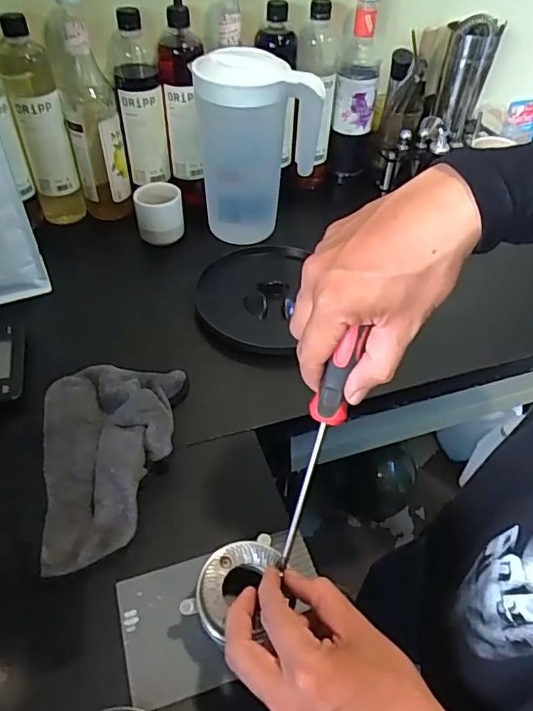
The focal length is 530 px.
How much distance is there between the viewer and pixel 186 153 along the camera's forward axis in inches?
31.19

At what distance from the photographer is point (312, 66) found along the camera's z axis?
81.3cm

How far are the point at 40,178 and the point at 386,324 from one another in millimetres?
624

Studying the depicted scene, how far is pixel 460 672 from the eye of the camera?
1.106ft

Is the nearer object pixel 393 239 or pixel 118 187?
pixel 393 239

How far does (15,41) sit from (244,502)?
0.602 m

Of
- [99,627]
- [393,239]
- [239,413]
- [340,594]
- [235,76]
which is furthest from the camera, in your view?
[239,413]

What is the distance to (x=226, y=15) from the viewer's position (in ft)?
2.217

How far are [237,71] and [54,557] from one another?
55.3 centimetres

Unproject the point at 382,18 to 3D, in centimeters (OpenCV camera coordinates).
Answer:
(19.0, -55.1, 84.9)

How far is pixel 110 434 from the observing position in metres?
0.498

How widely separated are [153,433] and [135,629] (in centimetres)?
16.2

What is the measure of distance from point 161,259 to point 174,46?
286 mm

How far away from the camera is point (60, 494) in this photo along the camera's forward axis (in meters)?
0.493

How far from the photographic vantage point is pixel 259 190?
797 mm

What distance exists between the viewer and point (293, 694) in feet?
1.009

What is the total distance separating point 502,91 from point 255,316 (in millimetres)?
896

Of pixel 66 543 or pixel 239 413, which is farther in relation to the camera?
pixel 239 413

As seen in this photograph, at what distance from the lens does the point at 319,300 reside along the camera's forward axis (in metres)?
0.306

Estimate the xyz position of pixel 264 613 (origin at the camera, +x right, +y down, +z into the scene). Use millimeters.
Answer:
(-1, 168, 348)

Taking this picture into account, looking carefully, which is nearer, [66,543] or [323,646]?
[323,646]

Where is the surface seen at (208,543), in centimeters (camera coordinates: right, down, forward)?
(-5.0, 16.3, 46.5)

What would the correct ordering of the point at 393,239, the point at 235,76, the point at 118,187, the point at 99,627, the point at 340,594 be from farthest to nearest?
the point at 118,187 → the point at 235,76 → the point at 99,627 → the point at 340,594 → the point at 393,239
